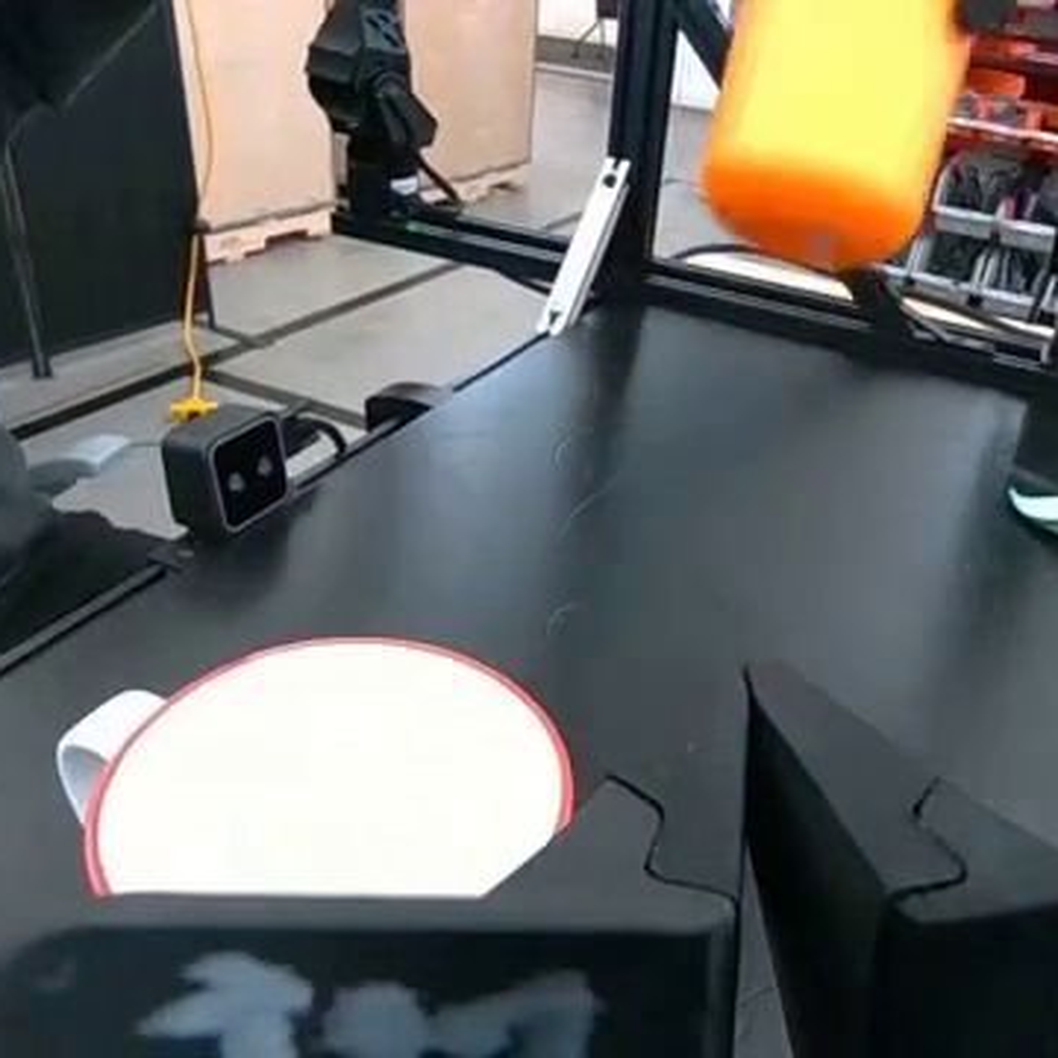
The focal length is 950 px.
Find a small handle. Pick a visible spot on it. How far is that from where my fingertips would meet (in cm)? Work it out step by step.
Where the fingertips would meet: pixel (740, 696), depth: about 10.9 cm
Small handle: pixel (83, 745), depth: about 18.7 cm
Forward = object depth - fingertip depth = 18.7 - 10.9 = 7.8 cm
Right of the fingertips: about -12.3 cm
Down from the fingertips: about 2.3 cm
Distance = sqrt(forward^2 + right^2 + down^2) = sqrt(7.8^2 + (-12.3)^2 + 2.3^2) = 14.7 cm
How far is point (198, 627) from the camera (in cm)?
36.2
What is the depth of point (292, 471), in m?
0.458
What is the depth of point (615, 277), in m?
0.756
